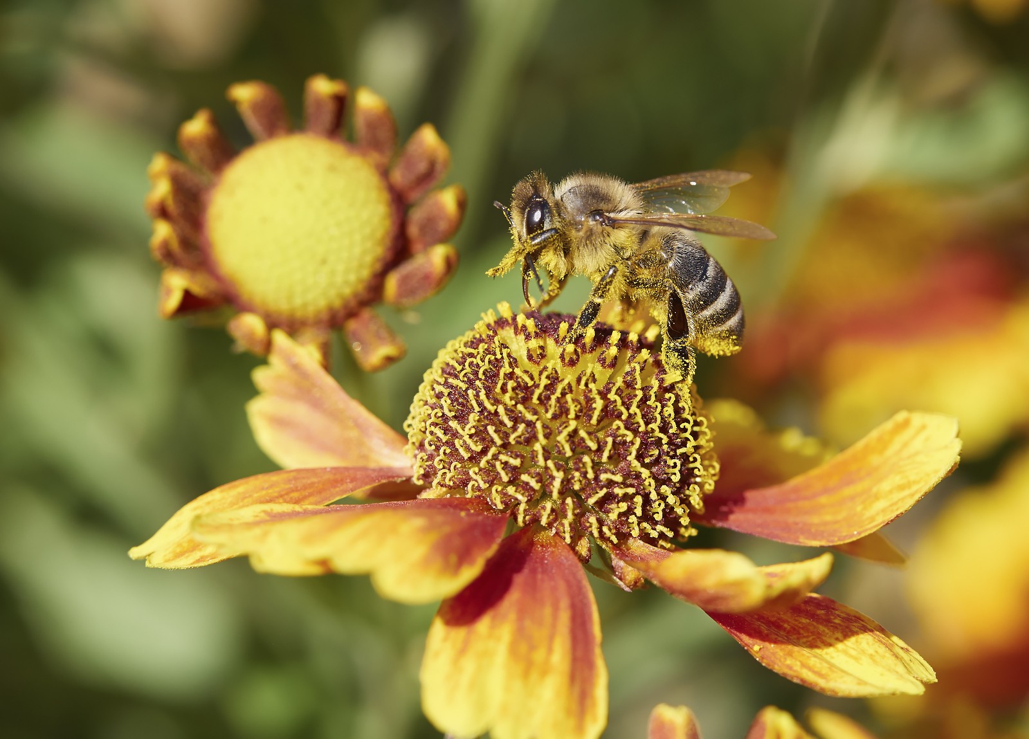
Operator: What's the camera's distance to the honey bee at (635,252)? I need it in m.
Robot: 0.10 m
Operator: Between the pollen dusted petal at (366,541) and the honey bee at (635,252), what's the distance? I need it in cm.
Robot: 3 cm
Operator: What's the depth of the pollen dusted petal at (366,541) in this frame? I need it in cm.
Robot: 8 cm
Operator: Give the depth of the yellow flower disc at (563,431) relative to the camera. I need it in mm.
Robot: 91 mm
